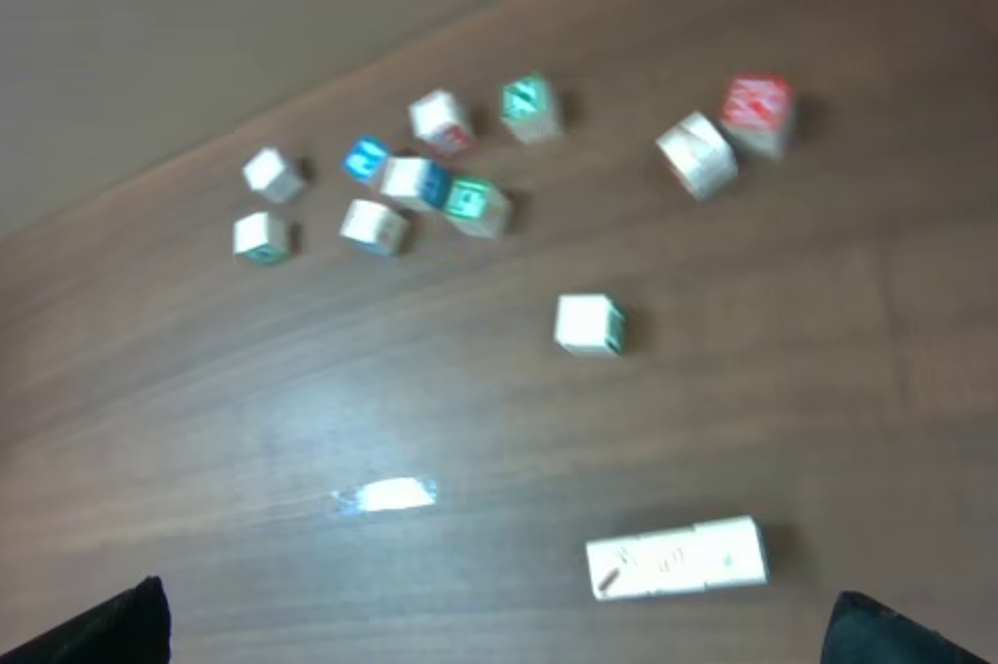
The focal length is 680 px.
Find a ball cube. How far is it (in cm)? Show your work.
Pixel: (374, 227)
Edge pixels: (347, 217), (402, 239)
Size in pixels = sqrt((402 - 347)^2 + (239 - 217)^2) = 59 px
Physical size ≈ 4.4 cm
Depth = focal length * physical size / size in pixels = 680 * 4.4 / 59 = 50.7 cm
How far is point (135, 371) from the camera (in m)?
0.636
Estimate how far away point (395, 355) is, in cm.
50.5
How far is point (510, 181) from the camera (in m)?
0.495
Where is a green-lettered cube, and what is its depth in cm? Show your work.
Pixel: (476, 208)
Edge pixels: (447, 197), (509, 218)
Size in pixels = sqrt((509 - 447)^2 + (218 - 197)^2) = 65 px
Physical size ≈ 4.6 cm
Depth = focal length * physical size / size in pixels = 680 * 4.6 / 65 = 48.1 cm
